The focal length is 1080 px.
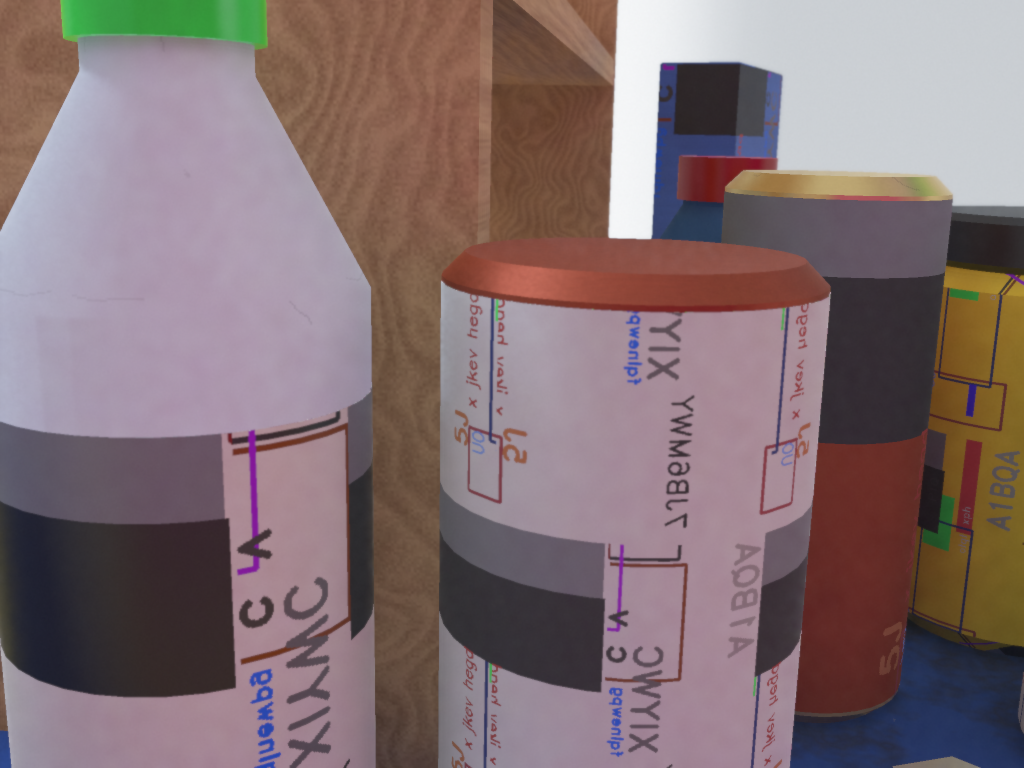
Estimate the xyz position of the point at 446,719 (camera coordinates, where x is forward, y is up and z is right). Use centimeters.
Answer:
(19.4, -6.0, -1.2)

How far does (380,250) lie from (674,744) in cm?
11.1

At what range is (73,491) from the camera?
15.2 cm

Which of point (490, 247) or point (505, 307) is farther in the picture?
point (490, 247)

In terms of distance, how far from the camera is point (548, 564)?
0.168 metres

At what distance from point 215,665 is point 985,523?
223 mm

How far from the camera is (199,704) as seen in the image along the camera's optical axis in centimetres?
16.0

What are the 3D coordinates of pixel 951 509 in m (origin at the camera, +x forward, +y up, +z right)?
(0.305, -0.035, 0.124)

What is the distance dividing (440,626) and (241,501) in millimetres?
55

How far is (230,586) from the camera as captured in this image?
15.8 centimetres

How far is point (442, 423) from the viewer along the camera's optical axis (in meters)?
0.186

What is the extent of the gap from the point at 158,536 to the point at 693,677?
0.274 feet

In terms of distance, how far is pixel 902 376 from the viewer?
24.9 cm

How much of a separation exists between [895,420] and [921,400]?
0.010 m

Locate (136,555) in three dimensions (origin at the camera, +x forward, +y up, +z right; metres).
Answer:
(0.153, -0.024, -0.053)

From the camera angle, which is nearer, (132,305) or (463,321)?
(132,305)

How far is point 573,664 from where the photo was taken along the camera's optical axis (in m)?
0.170

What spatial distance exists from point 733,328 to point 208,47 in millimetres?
87

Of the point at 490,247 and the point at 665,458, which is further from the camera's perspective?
the point at 490,247

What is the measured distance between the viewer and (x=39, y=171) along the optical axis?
0.517 feet

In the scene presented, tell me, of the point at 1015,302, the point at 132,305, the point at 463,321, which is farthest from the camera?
the point at 1015,302

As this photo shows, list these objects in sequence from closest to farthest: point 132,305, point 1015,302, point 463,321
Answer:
point 132,305 → point 463,321 → point 1015,302

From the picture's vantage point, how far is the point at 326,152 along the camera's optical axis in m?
0.217
